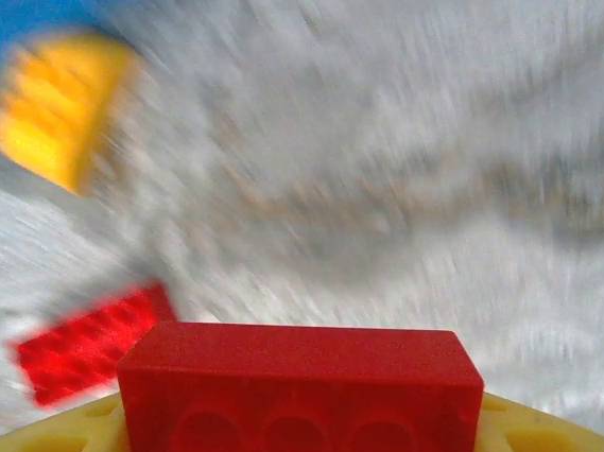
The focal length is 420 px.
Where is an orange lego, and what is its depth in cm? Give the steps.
Pixel: (57, 94)
Edge pixels: (30, 169), (85, 31)
Apparent size = sqrt((85 - 30)^2 + (169 - 31)^2) = 149 px
True size ≈ 5.8 cm
Distance from the camera = focal length * true size / apparent size = 420 * 5.8 / 149 = 16.3 cm
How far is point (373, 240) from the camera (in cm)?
16.2
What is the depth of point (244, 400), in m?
0.068
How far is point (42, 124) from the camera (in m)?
0.154
